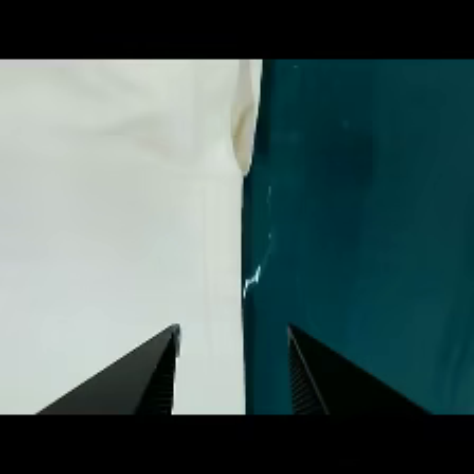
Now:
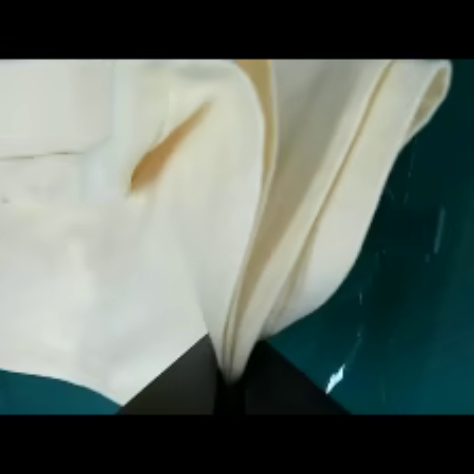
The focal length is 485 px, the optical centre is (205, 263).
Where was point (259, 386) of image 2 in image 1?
on the gripper
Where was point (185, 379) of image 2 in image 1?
on the gripper
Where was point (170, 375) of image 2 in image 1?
on the gripper
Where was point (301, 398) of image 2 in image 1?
on the gripper
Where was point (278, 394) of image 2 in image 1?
on the gripper
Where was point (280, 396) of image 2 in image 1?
on the gripper
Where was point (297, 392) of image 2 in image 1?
on the gripper
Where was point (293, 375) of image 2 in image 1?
on the gripper
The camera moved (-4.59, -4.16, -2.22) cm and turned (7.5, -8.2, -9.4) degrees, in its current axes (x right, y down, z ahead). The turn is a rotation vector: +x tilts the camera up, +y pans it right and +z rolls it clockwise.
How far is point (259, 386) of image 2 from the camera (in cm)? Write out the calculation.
Same point in image 1: it moves with the camera, so can't triangulate
Estimated depth: about 12.1 cm
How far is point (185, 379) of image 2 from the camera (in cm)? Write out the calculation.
Same point in image 1: it moves with the camera, so can't triangulate
Estimated depth: about 12.2 cm
